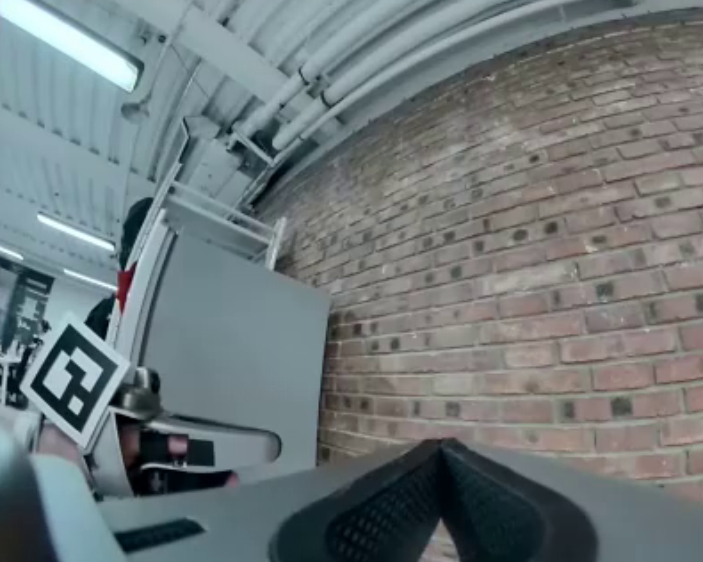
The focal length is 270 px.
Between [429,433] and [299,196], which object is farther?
[299,196]

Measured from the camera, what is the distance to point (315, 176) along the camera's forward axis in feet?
5.44

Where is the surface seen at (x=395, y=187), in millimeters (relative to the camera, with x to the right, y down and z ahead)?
(158, -361, 1015)

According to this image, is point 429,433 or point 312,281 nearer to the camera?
point 429,433

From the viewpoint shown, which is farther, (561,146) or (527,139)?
(527,139)

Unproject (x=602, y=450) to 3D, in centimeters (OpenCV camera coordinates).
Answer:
(43.2, 31.1, 28.6)

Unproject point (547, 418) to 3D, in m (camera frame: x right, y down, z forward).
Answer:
(0.368, 0.273, 0.388)

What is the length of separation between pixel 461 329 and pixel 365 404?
0.37 meters

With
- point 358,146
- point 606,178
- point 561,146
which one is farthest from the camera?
point 358,146

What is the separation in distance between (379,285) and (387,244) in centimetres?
15.0

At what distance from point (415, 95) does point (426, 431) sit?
146.9 centimetres

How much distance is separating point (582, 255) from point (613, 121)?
0.43 m

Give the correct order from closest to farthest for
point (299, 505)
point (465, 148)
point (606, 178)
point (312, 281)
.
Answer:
point (299, 505), point (606, 178), point (465, 148), point (312, 281)

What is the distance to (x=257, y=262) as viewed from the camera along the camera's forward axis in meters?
1.61

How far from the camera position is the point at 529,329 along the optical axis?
47.9 cm

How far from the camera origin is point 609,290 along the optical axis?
0.37m

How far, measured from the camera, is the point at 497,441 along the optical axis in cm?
44.6

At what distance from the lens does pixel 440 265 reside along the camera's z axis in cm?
72.4

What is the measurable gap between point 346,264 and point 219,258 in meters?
0.47

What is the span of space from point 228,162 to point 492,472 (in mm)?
2326

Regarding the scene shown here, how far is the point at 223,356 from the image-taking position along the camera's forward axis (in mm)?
669

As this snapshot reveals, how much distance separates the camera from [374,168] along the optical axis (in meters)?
1.19

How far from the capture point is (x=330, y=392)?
895mm
